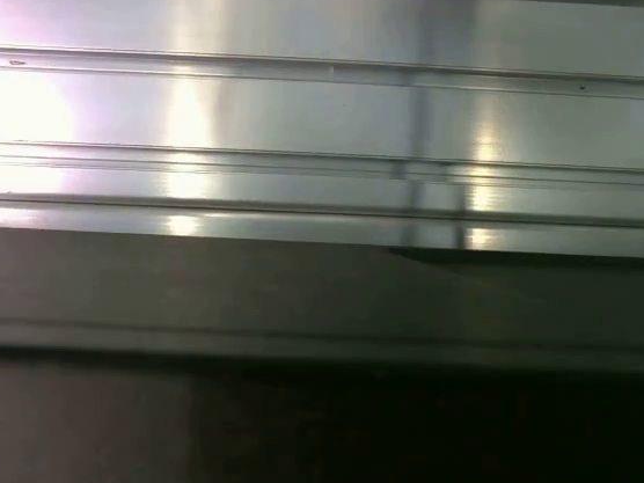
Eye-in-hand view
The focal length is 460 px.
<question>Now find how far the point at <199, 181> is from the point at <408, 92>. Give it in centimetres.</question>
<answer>Just about 10.6 cm.</answer>
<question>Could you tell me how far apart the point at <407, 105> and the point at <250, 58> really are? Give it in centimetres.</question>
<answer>Approximately 7.5 cm.</answer>
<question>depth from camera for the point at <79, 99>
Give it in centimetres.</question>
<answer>The camera is 20.6 cm from the point at <79, 99>.</answer>
